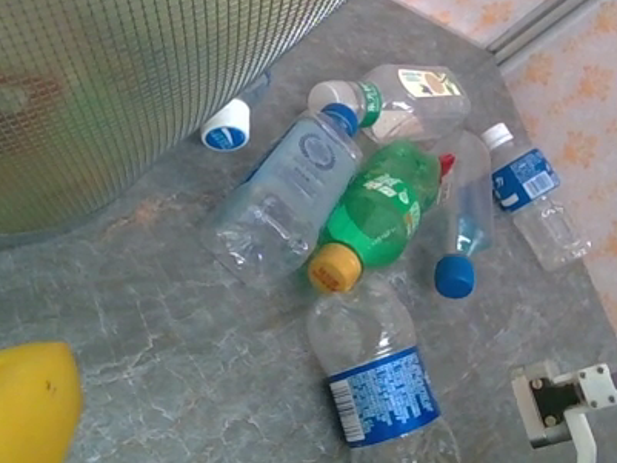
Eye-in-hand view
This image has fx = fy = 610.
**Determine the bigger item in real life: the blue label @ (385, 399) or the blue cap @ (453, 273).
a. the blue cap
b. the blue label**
b

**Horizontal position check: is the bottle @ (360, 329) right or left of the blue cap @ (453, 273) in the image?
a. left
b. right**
a

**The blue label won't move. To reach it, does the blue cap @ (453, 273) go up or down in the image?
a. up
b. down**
b

